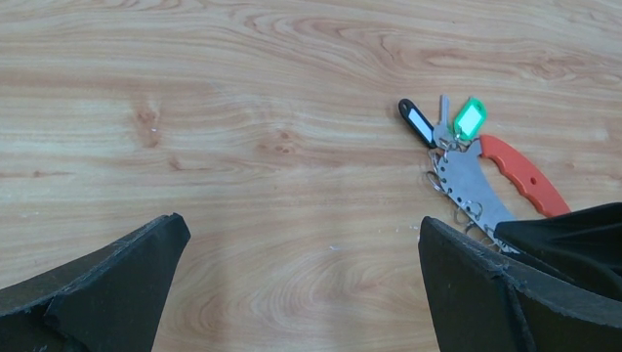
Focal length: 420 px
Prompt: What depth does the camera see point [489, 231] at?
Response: roughly 327 millimeters

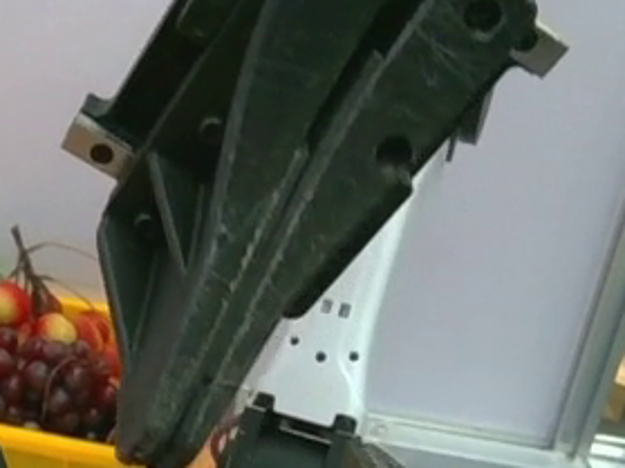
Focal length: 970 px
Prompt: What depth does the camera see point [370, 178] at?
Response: roughly 206 millimeters

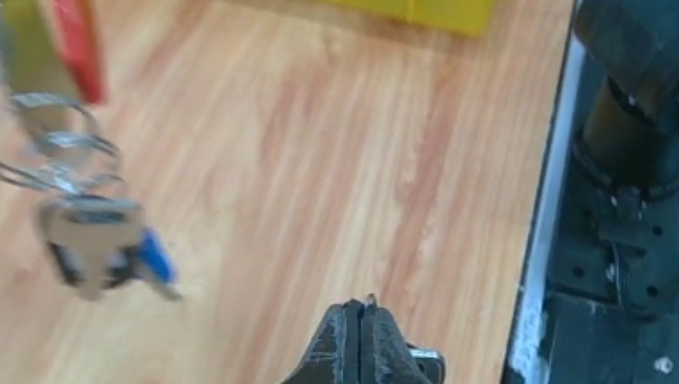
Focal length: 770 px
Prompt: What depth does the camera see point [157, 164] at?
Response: roughly 459 millimeters

